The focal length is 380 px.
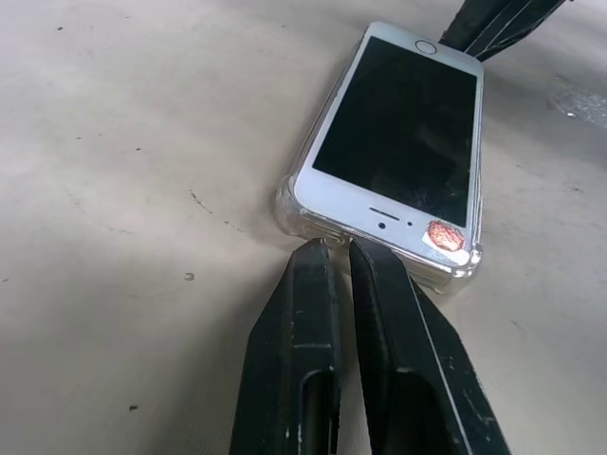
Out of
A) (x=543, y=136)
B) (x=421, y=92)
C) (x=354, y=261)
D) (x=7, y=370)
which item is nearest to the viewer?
(x=7, y=370)

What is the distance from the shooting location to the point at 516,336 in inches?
3.96

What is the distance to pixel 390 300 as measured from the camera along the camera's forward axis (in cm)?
6.9

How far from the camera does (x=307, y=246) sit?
0.098 metres

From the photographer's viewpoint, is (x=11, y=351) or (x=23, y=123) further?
(x=23, y=123)

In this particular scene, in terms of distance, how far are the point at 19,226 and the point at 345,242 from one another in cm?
8.3

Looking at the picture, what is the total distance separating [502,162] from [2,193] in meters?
0.166

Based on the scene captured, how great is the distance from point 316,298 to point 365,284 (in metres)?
0.013

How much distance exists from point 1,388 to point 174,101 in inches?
3.74

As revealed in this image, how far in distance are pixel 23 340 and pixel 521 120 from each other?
0.659ft

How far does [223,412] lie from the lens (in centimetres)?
7.4

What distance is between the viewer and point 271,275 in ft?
0.315

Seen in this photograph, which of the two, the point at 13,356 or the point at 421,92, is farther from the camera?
the point at 421,92

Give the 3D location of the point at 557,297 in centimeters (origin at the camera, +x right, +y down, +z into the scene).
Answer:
(7.7, 2.1, 11.2)

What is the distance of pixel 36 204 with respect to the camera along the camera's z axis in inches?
3.68

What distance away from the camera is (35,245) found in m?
0.087

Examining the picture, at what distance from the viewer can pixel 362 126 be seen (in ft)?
0.419

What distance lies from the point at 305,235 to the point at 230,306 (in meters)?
0.029

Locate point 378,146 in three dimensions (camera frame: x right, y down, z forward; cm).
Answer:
(2.5, -2.7, 12.4)

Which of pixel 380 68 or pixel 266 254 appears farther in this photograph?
pixel 380 68

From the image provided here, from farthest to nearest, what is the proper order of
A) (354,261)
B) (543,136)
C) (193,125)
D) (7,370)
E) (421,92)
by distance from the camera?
1. (543,136)
2. (421,92)
3. (193,125)
4. (354,261)
5. (7,370)

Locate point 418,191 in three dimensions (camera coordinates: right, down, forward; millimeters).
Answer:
(36, -12, 116)

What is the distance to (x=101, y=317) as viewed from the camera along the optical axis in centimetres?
8.1
